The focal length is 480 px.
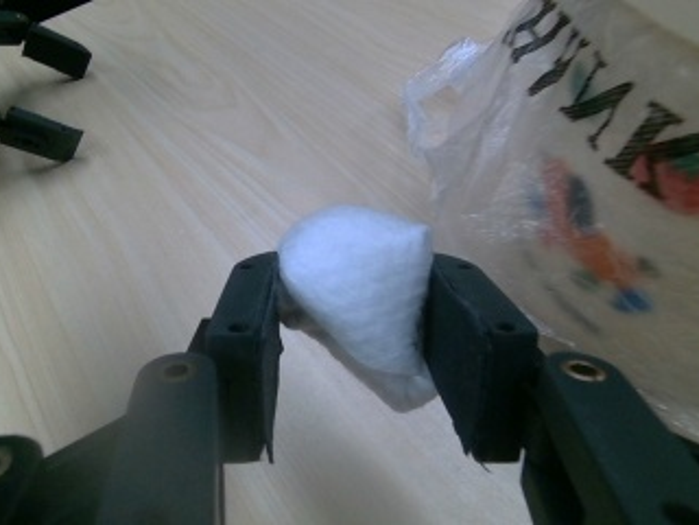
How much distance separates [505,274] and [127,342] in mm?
159

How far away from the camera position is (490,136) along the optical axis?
0.14 metres

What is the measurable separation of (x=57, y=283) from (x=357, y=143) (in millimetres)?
175

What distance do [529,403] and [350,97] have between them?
0.26 meters

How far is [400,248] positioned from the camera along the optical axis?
9.4 centimetres

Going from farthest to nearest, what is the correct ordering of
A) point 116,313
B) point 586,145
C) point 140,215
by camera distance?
1. point 140,215
2. point 116,313
3. point 586,145

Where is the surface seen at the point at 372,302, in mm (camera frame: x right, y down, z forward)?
(4, 8, 93)

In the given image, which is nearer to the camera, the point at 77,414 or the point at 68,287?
the point at 77,414

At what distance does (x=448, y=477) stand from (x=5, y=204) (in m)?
0.28

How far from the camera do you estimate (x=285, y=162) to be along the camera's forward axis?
26.5cm

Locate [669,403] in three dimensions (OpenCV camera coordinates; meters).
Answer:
(0.100, 0.044, 0.157)

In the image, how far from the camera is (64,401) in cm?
18.8

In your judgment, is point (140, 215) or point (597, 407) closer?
point (597, 407)

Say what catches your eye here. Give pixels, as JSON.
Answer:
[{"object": "clear plastic bag", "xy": [603, 206]}]

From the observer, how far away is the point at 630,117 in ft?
0.37

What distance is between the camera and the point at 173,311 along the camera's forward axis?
0.21 m

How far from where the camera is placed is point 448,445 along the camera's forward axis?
0.17m

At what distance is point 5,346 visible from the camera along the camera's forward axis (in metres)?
0.20
